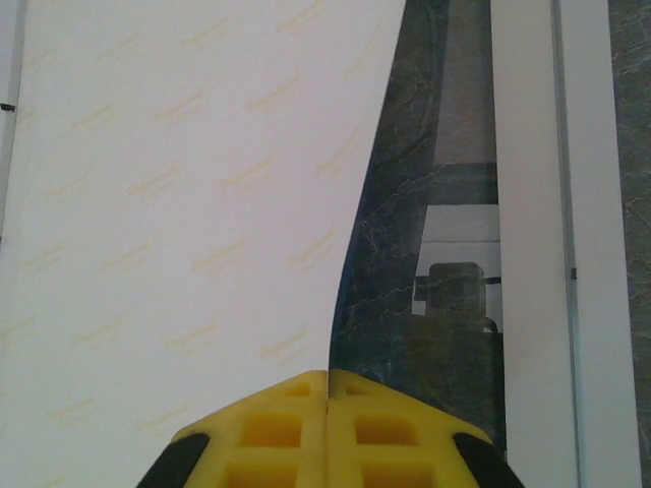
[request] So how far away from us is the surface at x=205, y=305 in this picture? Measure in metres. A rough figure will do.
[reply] 0.21 metres.
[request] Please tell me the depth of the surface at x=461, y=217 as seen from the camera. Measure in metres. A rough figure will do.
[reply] 0.19 metres.
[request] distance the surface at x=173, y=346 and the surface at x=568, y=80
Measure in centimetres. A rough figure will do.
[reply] 24 centimetres.
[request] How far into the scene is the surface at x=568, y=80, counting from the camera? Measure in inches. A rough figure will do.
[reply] 7 inches.
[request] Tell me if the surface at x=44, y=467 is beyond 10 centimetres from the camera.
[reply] Yes.
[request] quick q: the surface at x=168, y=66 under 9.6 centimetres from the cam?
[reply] No.
